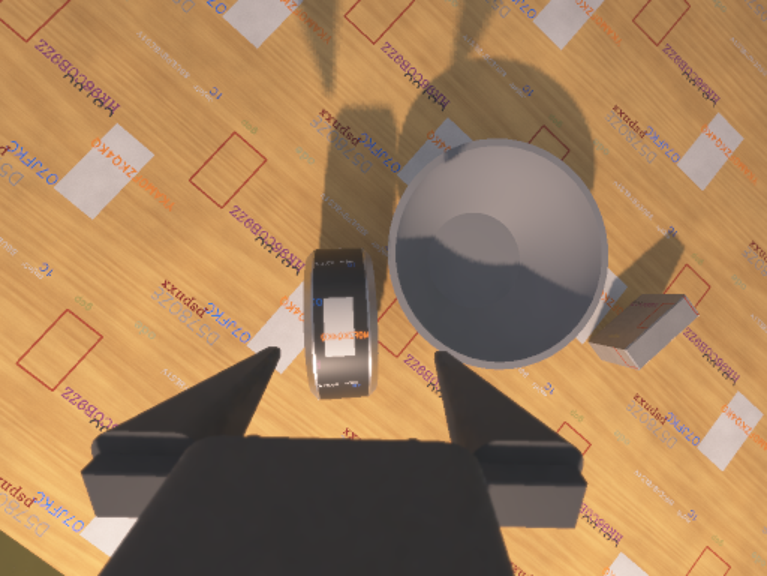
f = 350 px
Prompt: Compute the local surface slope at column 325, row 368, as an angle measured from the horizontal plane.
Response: 25°

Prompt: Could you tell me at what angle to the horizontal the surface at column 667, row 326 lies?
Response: 1°

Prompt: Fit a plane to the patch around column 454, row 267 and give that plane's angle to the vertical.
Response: 90°

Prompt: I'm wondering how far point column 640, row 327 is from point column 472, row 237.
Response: 5 inches

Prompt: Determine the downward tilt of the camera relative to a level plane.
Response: 83°

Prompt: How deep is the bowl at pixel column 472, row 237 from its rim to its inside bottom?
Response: 2 inches

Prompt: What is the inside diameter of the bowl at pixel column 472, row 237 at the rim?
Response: 5 inches

